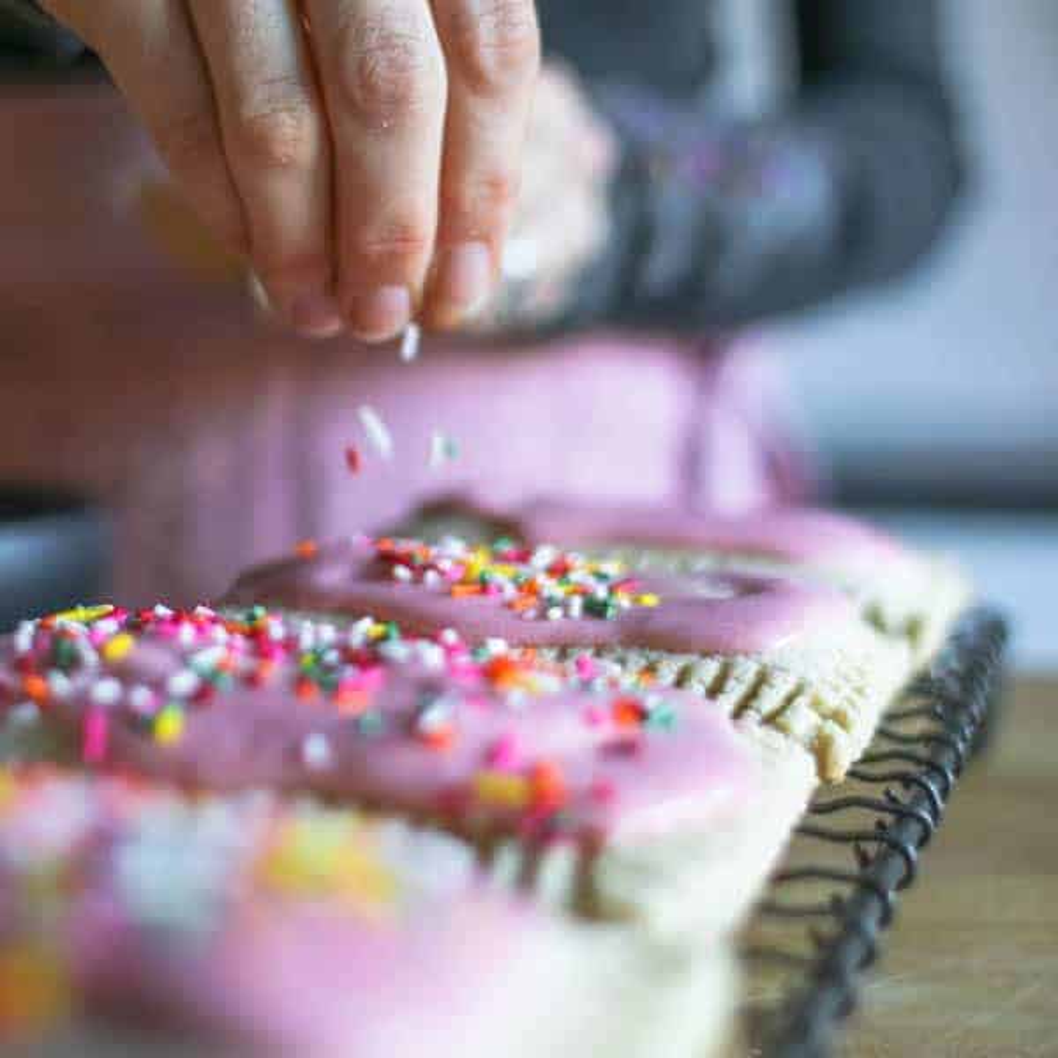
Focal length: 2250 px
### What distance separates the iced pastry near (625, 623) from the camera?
405 millimetres.

